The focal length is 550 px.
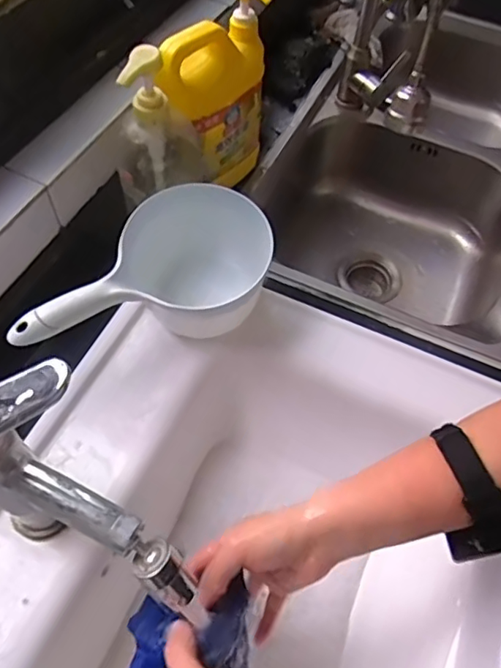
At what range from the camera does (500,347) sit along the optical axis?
2.070 ft

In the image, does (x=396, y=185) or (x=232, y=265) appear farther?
(x=396, y=185)

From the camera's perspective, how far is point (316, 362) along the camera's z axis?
1.966 ft

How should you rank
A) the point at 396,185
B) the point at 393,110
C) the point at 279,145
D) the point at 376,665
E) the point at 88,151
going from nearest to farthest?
the point at 376,665 < the point at 88,151 < the point at 393,110 < the point at 279,145 < the point at 396,185

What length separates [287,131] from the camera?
0.828 m

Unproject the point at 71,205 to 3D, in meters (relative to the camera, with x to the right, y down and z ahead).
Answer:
(-0.192, -0.138, 0.586)

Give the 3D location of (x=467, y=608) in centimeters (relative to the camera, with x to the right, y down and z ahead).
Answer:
(18.2, 22.8, 46.4)

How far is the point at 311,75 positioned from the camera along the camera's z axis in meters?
0.889

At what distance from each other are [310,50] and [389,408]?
0.637 m

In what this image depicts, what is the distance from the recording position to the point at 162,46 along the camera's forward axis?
557mm

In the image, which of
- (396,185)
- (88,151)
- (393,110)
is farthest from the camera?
(396,185)

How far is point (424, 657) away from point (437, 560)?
0.254ft

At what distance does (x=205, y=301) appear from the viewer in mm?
631

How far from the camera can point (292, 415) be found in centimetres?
61.4

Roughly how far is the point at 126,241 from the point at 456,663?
0.482 m

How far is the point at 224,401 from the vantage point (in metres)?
0.617

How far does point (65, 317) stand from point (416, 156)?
2.227 feet

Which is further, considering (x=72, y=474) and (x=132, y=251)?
(x=132, y=251)

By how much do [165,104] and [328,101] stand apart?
0.446 meters

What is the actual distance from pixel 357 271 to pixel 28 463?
2.330 ft

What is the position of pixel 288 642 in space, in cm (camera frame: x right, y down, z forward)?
(3.8, 30.2, 55.5)

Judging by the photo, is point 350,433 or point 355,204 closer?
point 350,433

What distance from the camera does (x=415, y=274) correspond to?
96.2cm
